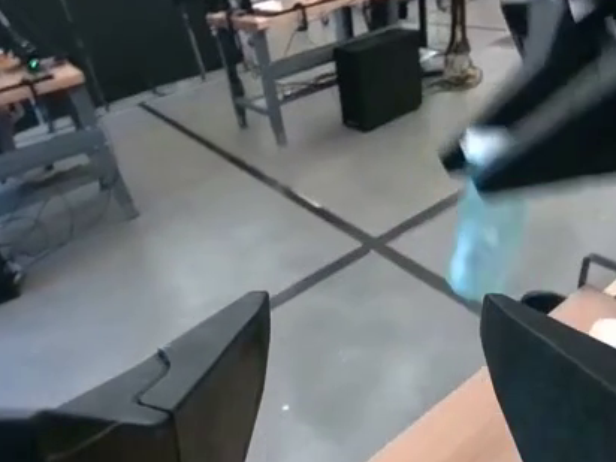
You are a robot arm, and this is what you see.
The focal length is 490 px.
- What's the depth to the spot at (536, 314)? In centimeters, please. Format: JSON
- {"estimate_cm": 8.9}
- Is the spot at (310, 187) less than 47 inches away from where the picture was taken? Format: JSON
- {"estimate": false}
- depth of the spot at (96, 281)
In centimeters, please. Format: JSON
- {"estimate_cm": 235.0}
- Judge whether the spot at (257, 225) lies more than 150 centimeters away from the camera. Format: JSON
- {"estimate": true}
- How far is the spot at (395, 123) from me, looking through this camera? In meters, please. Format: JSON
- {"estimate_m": 3.365}
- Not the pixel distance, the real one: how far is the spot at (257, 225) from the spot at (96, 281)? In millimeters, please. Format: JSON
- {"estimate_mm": 809}
